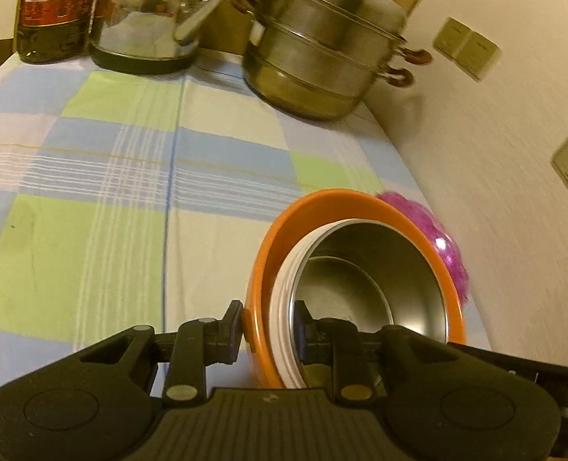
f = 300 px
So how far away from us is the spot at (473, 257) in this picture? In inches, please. 17.5 in.
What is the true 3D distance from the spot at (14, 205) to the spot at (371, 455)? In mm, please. 346 mm.
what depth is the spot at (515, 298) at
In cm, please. 35.6 cm.
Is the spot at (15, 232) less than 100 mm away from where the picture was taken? No.
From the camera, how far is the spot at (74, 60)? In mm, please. 382 mm.
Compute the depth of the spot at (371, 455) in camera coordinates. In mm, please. 41 mm.
